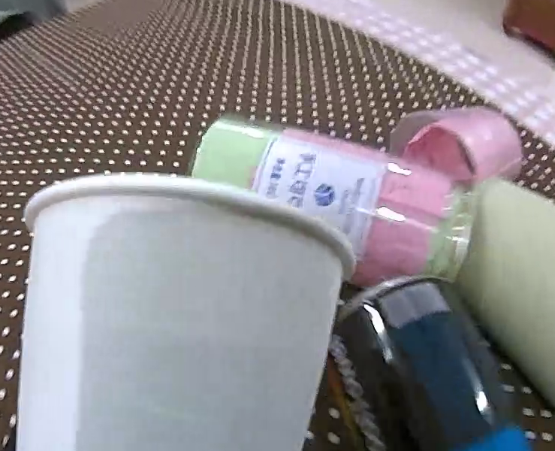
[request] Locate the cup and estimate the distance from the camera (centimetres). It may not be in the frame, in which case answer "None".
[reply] (164,407), 6cm
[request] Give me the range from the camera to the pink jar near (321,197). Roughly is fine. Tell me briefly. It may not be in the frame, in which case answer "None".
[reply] Close to 20cm.
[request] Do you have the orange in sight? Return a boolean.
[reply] False
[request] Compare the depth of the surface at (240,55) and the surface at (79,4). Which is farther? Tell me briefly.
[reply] I'd go with the surface at (79,4).
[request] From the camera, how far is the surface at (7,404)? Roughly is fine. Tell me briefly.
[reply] I'd say 18cm.
